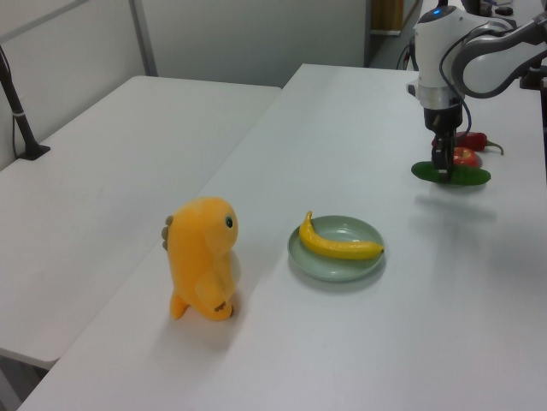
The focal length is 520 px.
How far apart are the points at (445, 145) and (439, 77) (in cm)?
15.4
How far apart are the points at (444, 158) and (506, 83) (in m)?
0.23
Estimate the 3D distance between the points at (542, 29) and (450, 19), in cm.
16.7
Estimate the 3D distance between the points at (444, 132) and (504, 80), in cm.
20.2
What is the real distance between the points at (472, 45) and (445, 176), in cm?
32.3
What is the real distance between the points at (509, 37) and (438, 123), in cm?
23.9
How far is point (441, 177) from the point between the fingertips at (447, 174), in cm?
3.8
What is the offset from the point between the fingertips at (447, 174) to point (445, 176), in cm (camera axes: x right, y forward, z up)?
-1.5, -3.4, -0.8
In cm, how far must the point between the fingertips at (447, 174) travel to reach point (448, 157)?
7.1
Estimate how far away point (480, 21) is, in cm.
94.0
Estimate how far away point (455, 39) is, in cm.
95.7
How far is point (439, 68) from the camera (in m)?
0.98
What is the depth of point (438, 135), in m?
1.07
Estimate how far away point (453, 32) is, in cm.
94.8
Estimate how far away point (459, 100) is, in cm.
102.6
